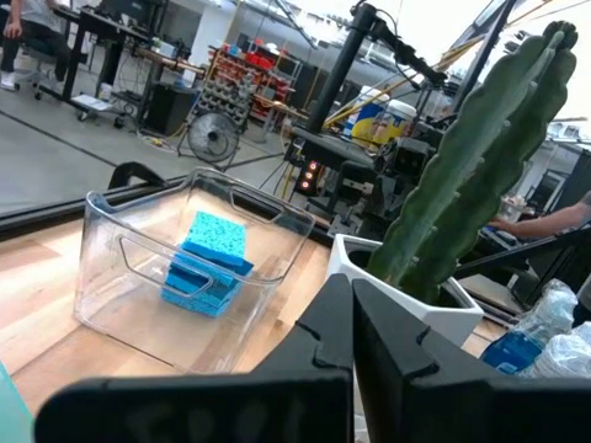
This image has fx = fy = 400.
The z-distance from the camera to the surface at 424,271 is 31.5 centimeters.
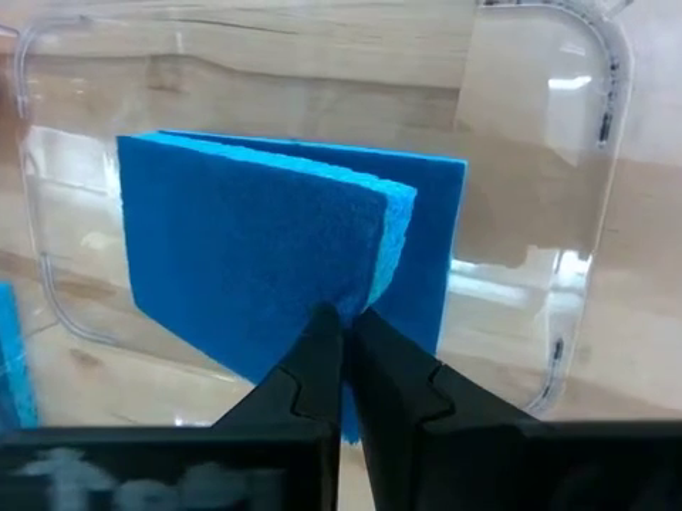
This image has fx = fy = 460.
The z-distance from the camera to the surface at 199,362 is 20.7 centimeters.
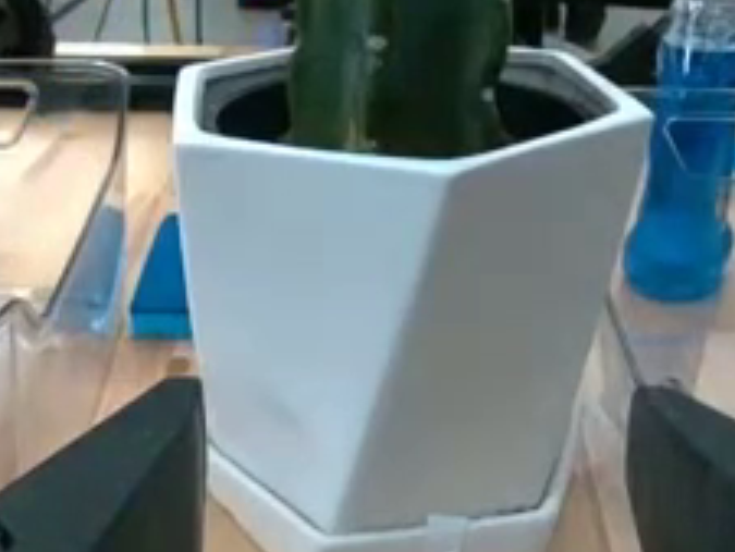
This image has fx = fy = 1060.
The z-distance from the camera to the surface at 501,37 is 27.8 centimeters.
